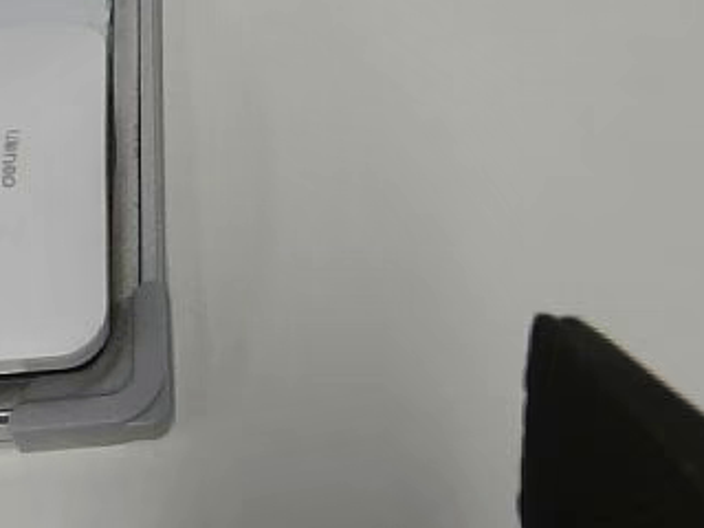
<question>between point (x=293, y=251) and point (x=595, y=47) which is further from camera</question>
<answer>Point (x=595, y=47).</answer>
<question>between point (x=295, y=7) and point (x=16, y=267) which is further from camera</question>
<answer>Point (x=295, y=7).</answer>
<question>between point (x=557, y=522) and point (x=425, y=14) which is further from camera</question>
<answer>Point (x=425, y=14).</answer>
<question>Camera-to-point (x=168, y=254) range in inches?</question>
<answer>15 inches.</answer>
